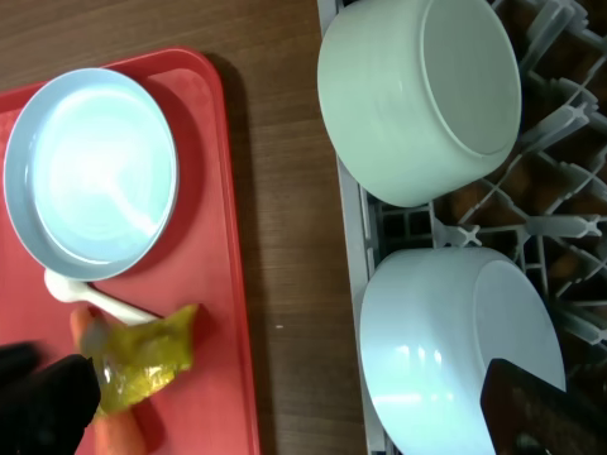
Which one is the hand closer to, the red tray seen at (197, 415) or the light blue plate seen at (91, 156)?

The red tray

Estimate depth: the spoon.

37.3 cm

Sideways, where's the spoon compared to the fingertips?

20.0 cm left

